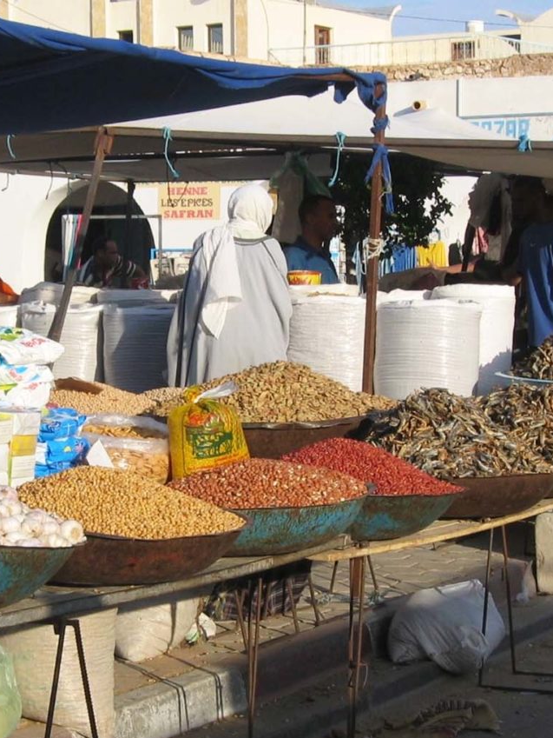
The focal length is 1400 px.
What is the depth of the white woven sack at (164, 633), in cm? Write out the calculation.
Opposite edges: (115, 634), (197, 623)
Physical size ≈ 33.8 cm
Size in pixels = sqrt((197 - 115)^2 + (634 - 623)^2) = 83 px
Distance from the camera = focal length * physical size / size in pixels = 1400 * 33.8 / 83 = 570.1 cm
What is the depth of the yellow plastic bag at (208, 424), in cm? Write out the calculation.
Opposite edges: (194, 388), (211, 469)
Physical size ≈ 29.3 cm
Size in pixels = sqrt((211 - 194)^2 + (469 - 388)^2) = 83 px
Distance from the camera = focal length * physical size / size in pixels = 1400 * 29.3 / 83 = 494.2 cm
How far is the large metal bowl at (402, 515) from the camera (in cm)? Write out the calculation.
Opposite edges: (351, 537), (456, 494)
Physical size ≈ 38.2 cm
Size in pixels = sqrt((456 - 351)^2 + (537 - 494)^2) = 113 px
Distance from the camera = focal length * physical size / size in pixels = 1400 * 38.2 / 113 = 473.3 cm
